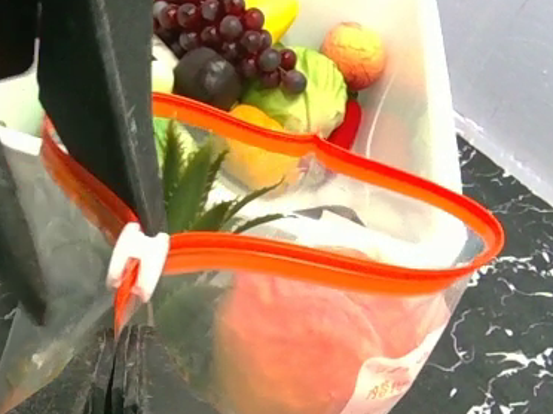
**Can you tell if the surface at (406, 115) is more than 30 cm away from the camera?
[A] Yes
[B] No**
A

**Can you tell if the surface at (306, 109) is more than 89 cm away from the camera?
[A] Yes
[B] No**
B

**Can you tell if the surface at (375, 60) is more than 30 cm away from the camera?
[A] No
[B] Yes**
B

